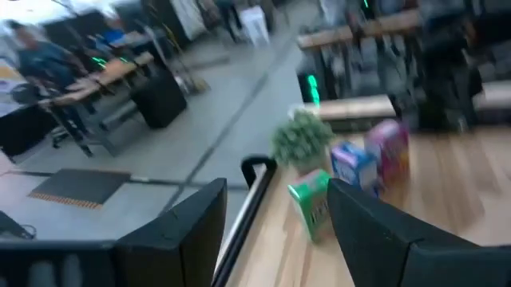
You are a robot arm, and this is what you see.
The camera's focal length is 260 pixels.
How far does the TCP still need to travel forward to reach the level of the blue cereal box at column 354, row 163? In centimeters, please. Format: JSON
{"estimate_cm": 30.6}
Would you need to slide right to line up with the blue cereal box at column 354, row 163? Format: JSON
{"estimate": true}
